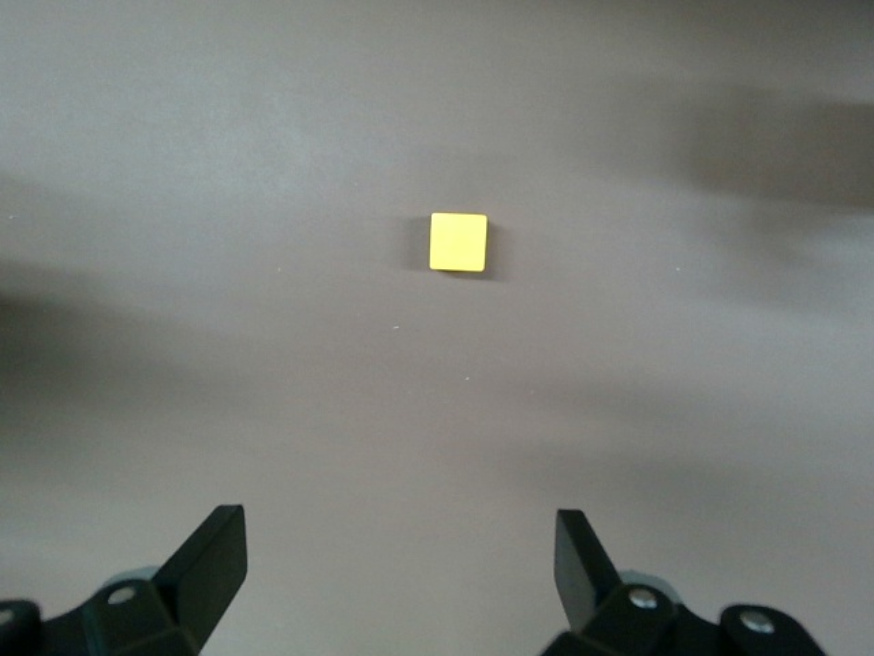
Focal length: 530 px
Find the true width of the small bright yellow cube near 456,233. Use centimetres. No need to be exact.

Around 5 centimeters

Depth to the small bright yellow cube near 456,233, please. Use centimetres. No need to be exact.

Around 47 centimeters

